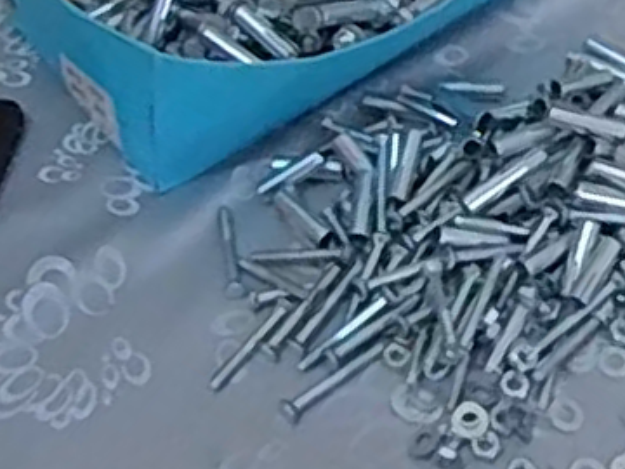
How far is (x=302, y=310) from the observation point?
0.542 m

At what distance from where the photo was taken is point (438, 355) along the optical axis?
1.690 ft

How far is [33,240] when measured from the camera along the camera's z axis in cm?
58.5

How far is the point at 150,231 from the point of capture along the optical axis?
23.04 inches

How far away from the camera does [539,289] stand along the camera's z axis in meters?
0.530

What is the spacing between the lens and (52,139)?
2.043 ft

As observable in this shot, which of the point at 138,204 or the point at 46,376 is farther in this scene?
the point at 138,204

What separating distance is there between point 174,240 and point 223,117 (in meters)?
0.073

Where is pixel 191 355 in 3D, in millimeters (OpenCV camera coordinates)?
(-58, 58, 537)

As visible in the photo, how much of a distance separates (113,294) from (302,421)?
0.123m

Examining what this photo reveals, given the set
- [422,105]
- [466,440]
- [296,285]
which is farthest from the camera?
[422,105]

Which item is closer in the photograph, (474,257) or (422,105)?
(474,257)

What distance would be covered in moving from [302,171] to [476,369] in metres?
0.143

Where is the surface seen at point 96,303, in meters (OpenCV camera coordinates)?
(-0.109, 0.034, 0.559)

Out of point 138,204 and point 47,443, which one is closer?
point 47,443

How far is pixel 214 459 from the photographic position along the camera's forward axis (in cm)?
50.6

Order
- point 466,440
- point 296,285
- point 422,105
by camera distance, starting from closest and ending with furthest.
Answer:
point 466,440, point 296,285, point 422,105

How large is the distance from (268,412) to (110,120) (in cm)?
18.2

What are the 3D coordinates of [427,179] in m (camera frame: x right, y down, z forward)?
(0.061, -0.029, 0.569)

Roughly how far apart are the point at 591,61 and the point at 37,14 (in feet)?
1.025

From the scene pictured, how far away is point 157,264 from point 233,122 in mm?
84

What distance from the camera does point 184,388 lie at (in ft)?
1.734

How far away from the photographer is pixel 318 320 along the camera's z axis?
0.537 m
